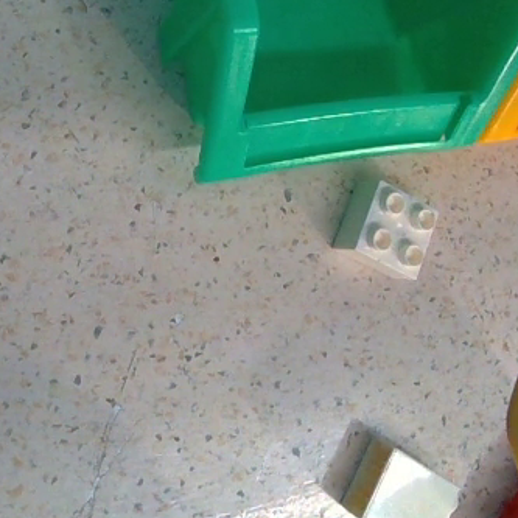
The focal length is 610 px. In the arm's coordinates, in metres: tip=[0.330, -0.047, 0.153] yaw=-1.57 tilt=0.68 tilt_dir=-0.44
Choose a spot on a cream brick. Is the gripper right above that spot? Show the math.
Cream brick: pixel (386, 229)
Going straight down, the gripper lands at: (87, 314)
Gap right in the image ≈ 0.115 m
Gap up in the image ≈ 0.033 m
Image right, in the arm's axes = (cos(yaw), sin(yaw)) = (cos(-1.57), sin(-1.57)) = (0.001, -1.000)
Image up, in the arm's axes = (-sin(yaw), cos(yaw)) = (1.000, 0.001)
Move = gap right × image right + gap up × image up = 0.115 × (0.001, -1.000) + 0.033 × (1.000, 0.001) = (0.033, -0.115) m
New position = tip + move = (0.330, -0.047) + (0.033, -0.115) = (0.363, -0.162) m
Length of the move = √(0.033² + (-0.115)²) = 0.120 m
Lined up (within 0.02 m)? 0.120 ≥ 0.02, so no
